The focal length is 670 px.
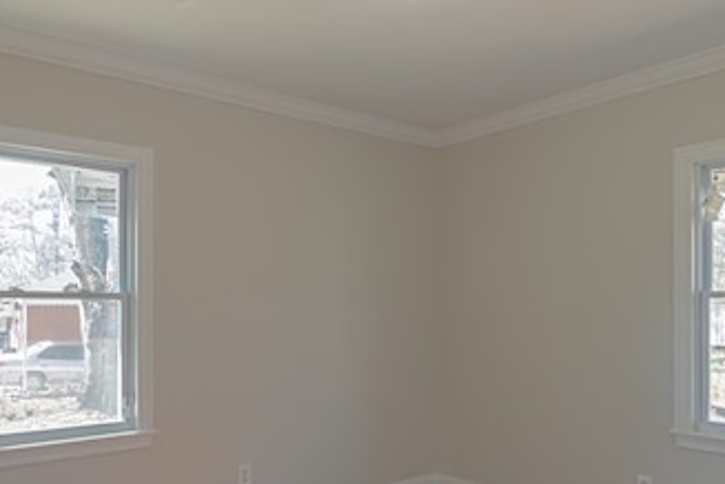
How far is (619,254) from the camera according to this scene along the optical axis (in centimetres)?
394

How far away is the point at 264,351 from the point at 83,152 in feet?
4.96

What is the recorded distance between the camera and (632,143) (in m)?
3.94

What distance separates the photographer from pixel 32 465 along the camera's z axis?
3.04 metres

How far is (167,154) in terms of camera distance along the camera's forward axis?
368 cm

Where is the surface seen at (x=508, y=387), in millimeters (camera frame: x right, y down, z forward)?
(975, 984, 4445)

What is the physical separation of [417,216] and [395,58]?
1571mm

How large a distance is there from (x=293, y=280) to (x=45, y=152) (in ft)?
5.23

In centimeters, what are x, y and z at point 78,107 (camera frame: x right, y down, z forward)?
(-143, -66, 338)

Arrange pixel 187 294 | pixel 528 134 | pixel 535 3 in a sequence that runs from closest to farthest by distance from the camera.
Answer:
1. pixel 535 3
2. pixel 187 294
3. pixel 528 134

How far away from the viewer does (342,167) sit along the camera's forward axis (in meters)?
4.53

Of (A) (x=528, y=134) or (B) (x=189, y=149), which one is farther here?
(A) (x=528, y=134)

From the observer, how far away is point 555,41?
3.42 meters

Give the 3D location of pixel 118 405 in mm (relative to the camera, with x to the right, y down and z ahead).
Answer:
(-1298, 870, 3424)

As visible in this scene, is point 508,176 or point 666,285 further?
point 508,176

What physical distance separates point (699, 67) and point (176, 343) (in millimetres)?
3122

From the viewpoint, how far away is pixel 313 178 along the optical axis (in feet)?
14.3

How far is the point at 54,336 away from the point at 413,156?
2797 millimetres

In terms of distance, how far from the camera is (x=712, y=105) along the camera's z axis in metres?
3.62

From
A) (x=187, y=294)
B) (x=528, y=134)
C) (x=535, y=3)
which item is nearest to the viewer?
(x=535, y=3)

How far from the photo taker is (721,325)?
3572 millimetres

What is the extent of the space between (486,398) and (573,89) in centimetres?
205

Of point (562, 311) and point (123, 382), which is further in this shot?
point (562, 311)
